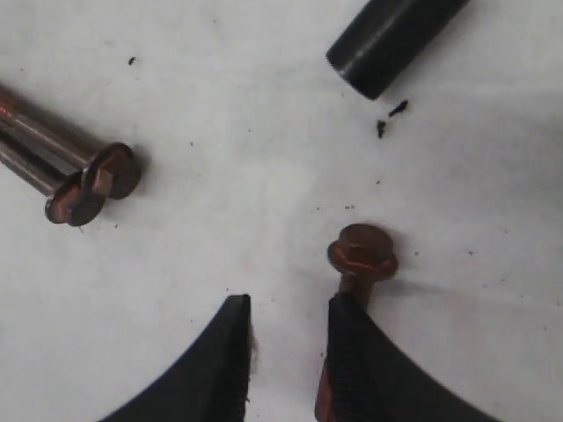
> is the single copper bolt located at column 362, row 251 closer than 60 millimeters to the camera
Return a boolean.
False
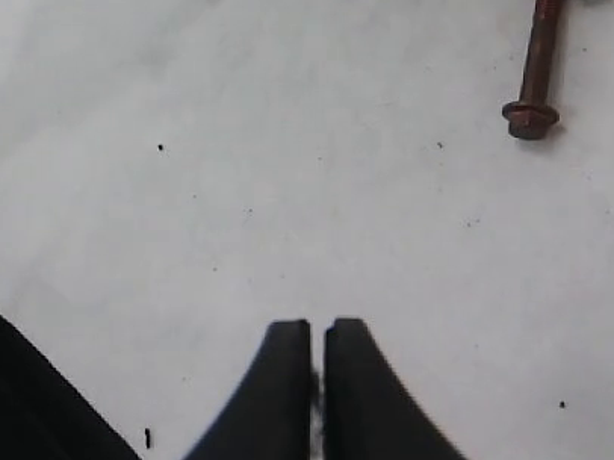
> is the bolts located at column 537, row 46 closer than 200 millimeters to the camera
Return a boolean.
False
